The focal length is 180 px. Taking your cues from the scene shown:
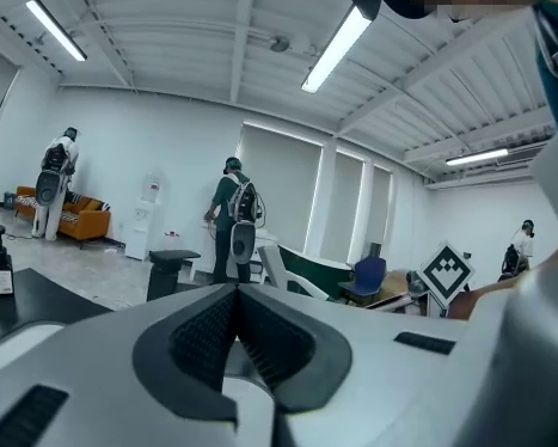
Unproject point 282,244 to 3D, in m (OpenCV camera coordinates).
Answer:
(0.069, 0.380, 3.319)

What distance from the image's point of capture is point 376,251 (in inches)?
158.70

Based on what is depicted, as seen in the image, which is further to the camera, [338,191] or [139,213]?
[338,191]

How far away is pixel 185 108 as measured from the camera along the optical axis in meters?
2.424

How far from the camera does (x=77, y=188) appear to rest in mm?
1917

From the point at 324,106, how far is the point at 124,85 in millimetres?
3534

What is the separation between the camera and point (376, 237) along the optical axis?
13.064 feet

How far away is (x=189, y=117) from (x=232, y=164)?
4.552 feet

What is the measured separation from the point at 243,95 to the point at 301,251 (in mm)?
2986

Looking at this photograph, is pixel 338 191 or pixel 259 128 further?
pixel 338 191

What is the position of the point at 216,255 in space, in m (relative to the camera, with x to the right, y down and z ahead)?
(-0.739, 0.401, 2.105)

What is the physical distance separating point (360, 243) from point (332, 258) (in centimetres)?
63.9

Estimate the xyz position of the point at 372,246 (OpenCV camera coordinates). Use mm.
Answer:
(2071, 548, 3972)

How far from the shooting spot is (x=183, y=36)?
4.081 ft

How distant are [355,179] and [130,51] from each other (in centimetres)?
463.9

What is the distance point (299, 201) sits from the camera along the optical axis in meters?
3.350

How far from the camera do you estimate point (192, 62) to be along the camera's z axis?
172.1cm

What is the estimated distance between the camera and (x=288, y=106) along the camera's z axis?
273.8 cm

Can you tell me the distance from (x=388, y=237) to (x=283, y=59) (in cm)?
402.1

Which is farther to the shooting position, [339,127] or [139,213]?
[339,127]

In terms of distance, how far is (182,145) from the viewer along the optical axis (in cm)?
248.8
